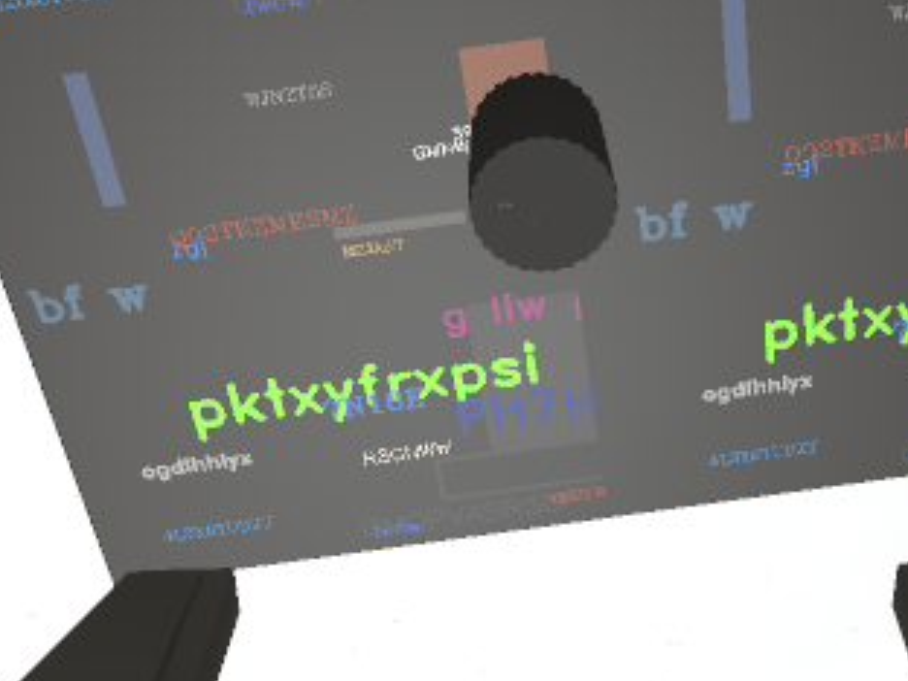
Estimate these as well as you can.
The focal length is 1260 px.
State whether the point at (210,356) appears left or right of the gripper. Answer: left
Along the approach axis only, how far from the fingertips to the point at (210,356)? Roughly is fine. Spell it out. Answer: twelve centimetres
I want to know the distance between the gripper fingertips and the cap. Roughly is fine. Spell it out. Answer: ten centimetres
